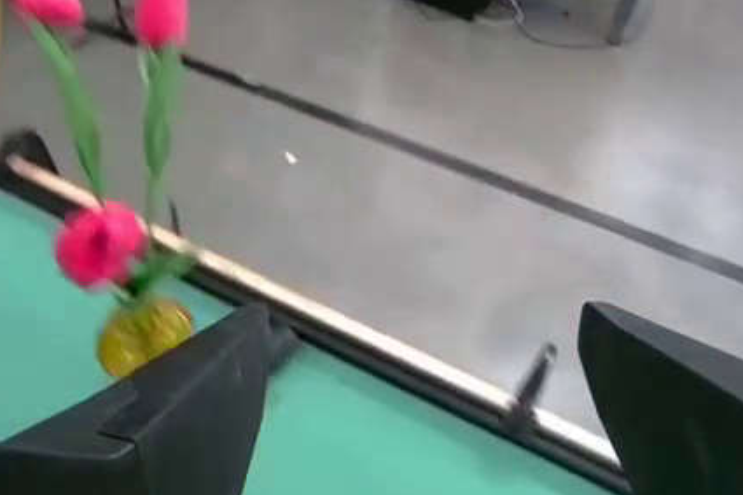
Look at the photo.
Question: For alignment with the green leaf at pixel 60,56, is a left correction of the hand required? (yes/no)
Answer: Yes

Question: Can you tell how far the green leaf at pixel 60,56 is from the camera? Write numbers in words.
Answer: Thirty-three centimetres

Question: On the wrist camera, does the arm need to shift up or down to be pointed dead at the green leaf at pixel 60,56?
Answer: Up

